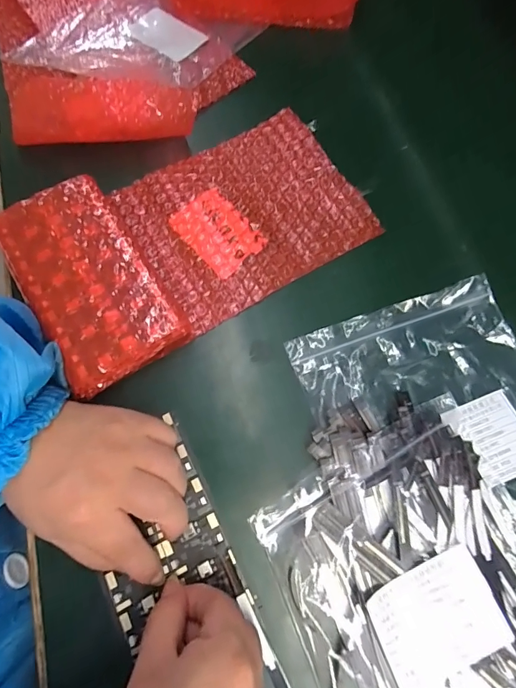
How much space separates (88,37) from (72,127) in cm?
12.6

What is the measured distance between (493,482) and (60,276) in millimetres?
314

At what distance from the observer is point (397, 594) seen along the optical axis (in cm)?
24.9

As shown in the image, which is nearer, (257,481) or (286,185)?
(257,481)

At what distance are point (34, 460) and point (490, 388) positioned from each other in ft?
0.96

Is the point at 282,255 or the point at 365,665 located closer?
the point at 365,665

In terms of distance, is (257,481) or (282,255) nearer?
(257,481)

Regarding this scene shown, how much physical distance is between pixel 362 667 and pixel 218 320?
0.21 m

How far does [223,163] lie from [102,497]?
10.51 inches

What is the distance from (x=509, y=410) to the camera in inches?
11.37

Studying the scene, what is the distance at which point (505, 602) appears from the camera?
259 millimetres

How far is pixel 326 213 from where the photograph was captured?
319 millimetres

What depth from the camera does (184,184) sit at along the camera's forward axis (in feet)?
1.02

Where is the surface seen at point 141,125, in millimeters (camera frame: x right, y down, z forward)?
(-95, -179, 296)

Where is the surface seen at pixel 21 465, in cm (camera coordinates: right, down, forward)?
(-12.6, 6.3, 20.7)

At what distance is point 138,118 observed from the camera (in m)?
0.29

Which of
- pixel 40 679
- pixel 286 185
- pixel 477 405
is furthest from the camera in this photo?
pixel 286 185

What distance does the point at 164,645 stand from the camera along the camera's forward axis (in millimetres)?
204

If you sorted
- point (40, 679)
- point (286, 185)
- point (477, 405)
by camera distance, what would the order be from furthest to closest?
point (286, 185) > point (477, 405) > point (40, 679)

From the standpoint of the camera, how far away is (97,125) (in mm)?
292

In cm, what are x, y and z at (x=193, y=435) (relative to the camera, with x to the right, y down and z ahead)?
(-4.4, 6.0, 27.1)

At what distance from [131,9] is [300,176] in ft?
0.84

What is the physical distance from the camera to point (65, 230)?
26.7 cm
